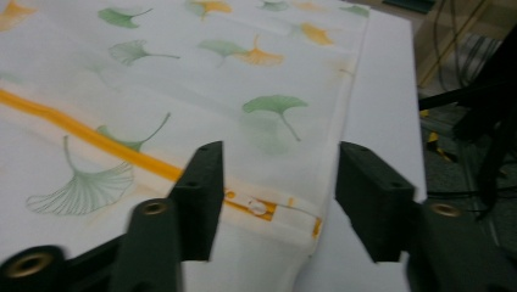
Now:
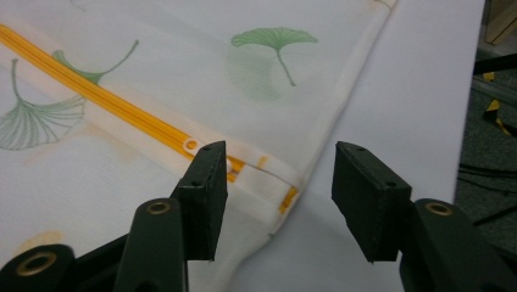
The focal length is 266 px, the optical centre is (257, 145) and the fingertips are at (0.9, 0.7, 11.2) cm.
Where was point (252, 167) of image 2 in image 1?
[283, 207]
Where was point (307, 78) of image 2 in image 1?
[307, 134]
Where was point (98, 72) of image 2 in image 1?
[138, 141]
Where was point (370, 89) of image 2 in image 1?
[352, 138]
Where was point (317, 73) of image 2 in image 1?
[313, 130]
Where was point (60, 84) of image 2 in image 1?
[107, 154]
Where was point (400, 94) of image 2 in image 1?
[374, 140]
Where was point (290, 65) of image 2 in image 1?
[293, 125]
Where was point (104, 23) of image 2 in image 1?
[136, 100]
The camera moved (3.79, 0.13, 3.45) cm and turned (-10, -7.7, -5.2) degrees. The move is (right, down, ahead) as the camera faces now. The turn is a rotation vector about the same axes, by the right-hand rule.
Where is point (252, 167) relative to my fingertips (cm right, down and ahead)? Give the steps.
In image 1: (283, 207)
Lens distortion: small
Corrected for the turn = (283, 207) rotated by (10, 7.7, 5.2) degrees = (315, 164)
Parallax in x = 315 − 252 = 63 px
Pixels from centre = 315 − 257 = 58 px
Depth = (focal length × move right − pixels from centre × move ahead) / parallax = (266 × 3.79 − 58 × 3.45) / 63 = (1008.14 − 200.1) / 63 = 808.04 / 63 = 12.8 cm
Right of the camera = (x − centre x) × depth / focal length = (252 − 257) × 12.8 / 266 = -0.2 cm
Down from the camera = (y − centre y) × depth / focal length = (167 − 145) × 12.8 / 266 = 1.1 cm
From the fingertips = (right, down, depth) − fingertips = (-0.2, 1.1, 12.8) − (0.9, 0.7, 11.2) = (-1.1, 0.4, 1.6) cm
Between the fingers? maybe
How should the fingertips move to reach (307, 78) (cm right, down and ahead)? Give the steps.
In image 1: (307, 134)
Lens distortion: small
Corrected for the turn = (307, 134) rotated by (10, 7.7, 5.2) degrees = (350, 92)
Parallax in x = 350 − 307 = 43 px
Pixels from centre = 350 − 257 = 93 px
Depth = (focal length × move right − pixels from centre × move ahead) / parallax = (266 × 3.79 − 93 × 3.45) / 43 = (1008.14 − 320.85) / 43 = 687.29 / 43 = 16.0 cm
Right of the camera = (x − centre x) × depth / focal length = (307 − 257) × 16.0 / 266 = 3.0 cm
Down from the camera = (y − centre y) × depth / focal length = (78 − 145) × 16.0 / 266 = -4.0 cm
From the fingertips = (right, down, depth) − fingertips = (3.0, -4.0, 16.0) − (0.9, 0.7, 11.2) = (2.1, -4.7, 4.8) cm
Between the fingers? no
